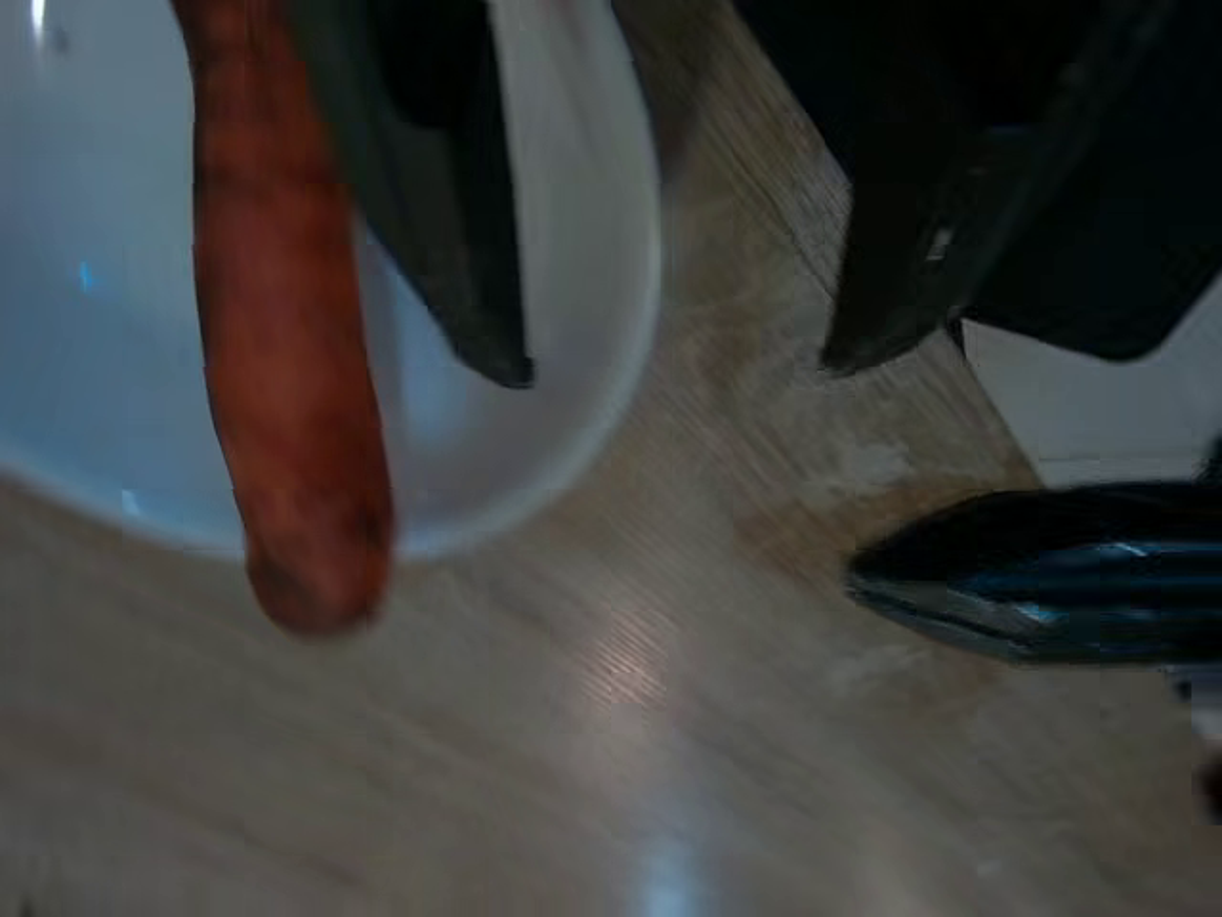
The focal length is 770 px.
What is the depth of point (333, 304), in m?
0.135
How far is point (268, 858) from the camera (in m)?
0.416
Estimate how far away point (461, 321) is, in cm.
9.0
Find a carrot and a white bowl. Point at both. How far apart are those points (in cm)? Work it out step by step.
Carrot: at (287, 363), depth ≈ 13.4 cm
White bowl: at (121, 253), depth ≈ 16.3 cm
Offset across the image ≈ 5.6 cm
Depth offset = 16.3 - 13.4 = 2.9 cm
Total distance = √(offset across the image² + depth offset²) = √(5.6² + 2.9²) = 6.3 cm
